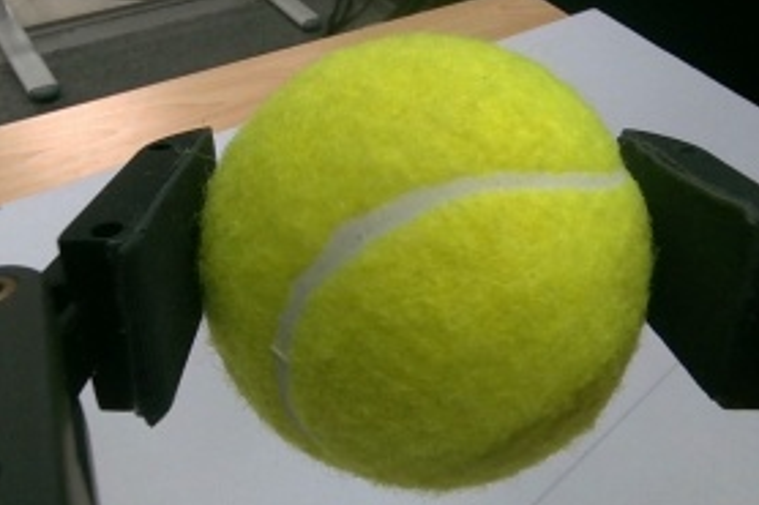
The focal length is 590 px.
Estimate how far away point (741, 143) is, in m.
0.507
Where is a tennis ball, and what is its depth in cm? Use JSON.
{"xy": [427, 227], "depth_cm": 7.3}
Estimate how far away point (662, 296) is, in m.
0.096
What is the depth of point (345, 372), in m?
0.078
